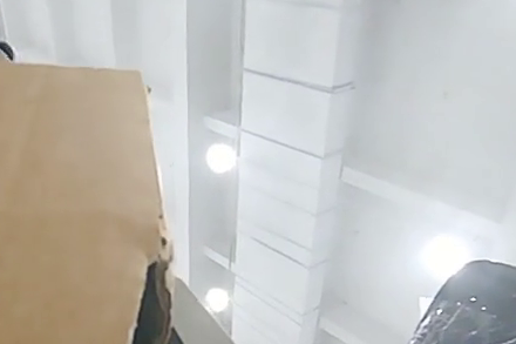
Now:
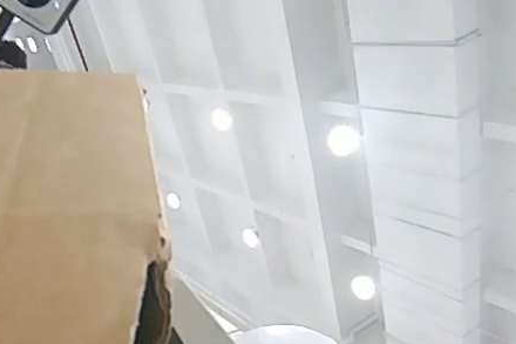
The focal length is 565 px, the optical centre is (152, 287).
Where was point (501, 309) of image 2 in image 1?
[332, 336]
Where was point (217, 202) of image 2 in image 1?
hidden
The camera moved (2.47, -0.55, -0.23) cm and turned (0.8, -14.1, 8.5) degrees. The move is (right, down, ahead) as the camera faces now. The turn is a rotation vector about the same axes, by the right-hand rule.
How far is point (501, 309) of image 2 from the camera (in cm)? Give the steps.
Match in image 1: (332, 336)
Lens distortion: too large to triangulate
Estimated depth: about 452.0 cm
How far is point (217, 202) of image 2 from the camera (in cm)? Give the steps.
Match in image 1: hidden, so can't triangulate
Estimated depth: about 698.9 cm
